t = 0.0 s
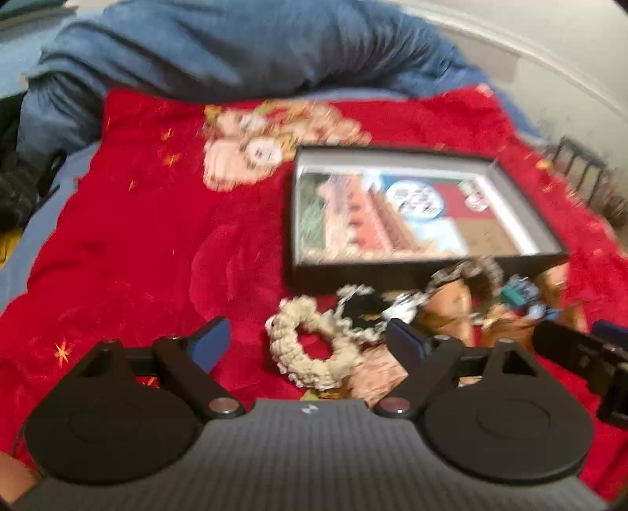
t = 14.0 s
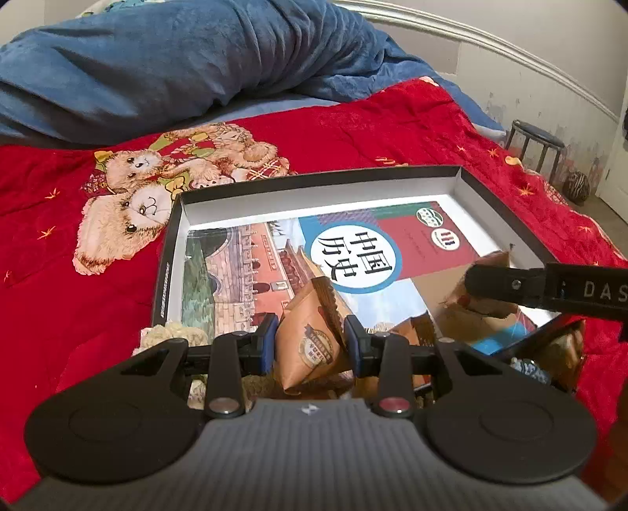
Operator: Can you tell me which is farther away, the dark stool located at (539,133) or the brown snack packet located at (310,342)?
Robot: Seen from the camera, of the dark stool located at (539,133) and the brown snack packet located at (310,342) the further one is the dark stool.
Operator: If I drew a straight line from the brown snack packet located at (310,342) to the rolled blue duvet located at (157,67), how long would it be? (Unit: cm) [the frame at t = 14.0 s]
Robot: The distance from the brown snack packet located at (310,342) to the rolled blue duvet located at (157,67) is 53.6 cm.
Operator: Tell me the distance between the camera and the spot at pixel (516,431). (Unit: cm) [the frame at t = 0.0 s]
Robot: From where the picture was taken, the spot at pixel (516,431) is about 4.1 cm away.
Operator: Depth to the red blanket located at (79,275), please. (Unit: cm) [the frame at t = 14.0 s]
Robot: The estimated depth of the red blanket located at (79,275) from the camera is 21.4 cm.
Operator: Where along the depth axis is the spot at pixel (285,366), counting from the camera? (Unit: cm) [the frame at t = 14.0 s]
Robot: The camera is separated from the spot at pixel (285,366) by 12.1 cm.
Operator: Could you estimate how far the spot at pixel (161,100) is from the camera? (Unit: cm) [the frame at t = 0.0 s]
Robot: From the look of it, the spot at pixel (161,100) is 50.5 cm from the camera.
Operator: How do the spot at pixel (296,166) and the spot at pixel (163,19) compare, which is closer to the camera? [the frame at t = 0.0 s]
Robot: Checking the spot at pixel (296,166) against the spot at pixel (163,19), the one with less depth is the spot at pixel (296,166).
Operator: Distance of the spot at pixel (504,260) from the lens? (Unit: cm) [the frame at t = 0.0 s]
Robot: The range from the camera to the spot at pixel (504,260) is 23.6 cm.
